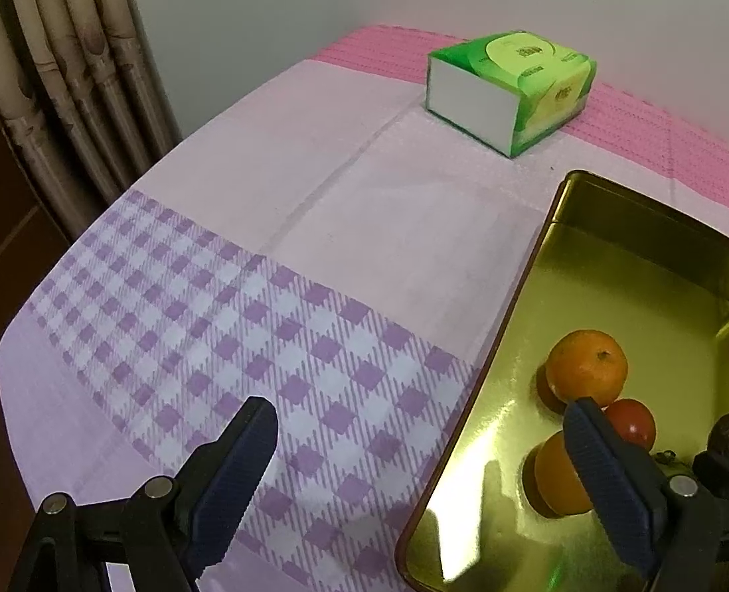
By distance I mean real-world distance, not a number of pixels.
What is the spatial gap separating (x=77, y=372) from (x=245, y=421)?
0.655 ft

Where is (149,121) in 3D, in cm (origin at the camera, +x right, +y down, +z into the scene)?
(-57.8, -44.7, 89.9)

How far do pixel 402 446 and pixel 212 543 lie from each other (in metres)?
0.126

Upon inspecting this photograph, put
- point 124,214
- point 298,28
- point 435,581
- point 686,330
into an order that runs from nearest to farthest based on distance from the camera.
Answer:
1. point 435,581
2. point 686,330
3. point 124,214
4. point 298,28

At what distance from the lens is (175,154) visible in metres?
0.333

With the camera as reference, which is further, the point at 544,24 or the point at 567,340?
the point at 544,24

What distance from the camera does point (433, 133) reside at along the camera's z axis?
31.6 centimetres

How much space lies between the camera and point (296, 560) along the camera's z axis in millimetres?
157

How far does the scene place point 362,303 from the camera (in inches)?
8.98

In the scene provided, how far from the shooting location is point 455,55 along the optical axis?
280 mm

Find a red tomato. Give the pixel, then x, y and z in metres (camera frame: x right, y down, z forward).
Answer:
[633, 421], at (0.121, 0.059, 0.151)

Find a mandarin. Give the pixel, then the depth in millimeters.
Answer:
(587, 365), 164 millimeters

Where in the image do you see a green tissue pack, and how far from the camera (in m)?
(508, 89), 0.255 m

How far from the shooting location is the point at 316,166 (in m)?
0.301

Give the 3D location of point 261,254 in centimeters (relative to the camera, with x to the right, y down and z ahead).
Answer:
(-6.6, -2.6, 25.5)

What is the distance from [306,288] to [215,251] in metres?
0.075

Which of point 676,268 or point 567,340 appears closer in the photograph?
point 567,340

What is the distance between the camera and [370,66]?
398 millimetres

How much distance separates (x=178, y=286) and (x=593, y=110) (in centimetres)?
40.7

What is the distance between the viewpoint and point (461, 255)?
24.2 cm
